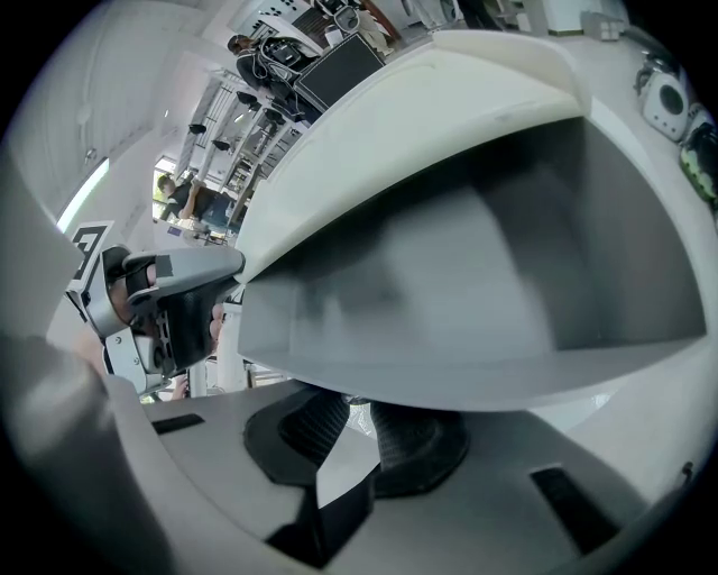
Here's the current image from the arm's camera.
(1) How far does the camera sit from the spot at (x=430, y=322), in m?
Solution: Roughly 0.100m from the viewpoint.
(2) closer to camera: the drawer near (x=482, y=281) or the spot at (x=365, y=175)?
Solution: The spot at (x=365, y=175), I think.
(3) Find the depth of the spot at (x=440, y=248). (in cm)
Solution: The spot at (x=440, y=248) sits about 10.3cm away.
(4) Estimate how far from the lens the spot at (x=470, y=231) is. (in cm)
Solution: I'd estimate 9.5cm.
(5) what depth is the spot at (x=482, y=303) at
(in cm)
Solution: Roughly 8.6cm from the viewpoint.
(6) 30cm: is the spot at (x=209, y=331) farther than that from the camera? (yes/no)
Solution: no
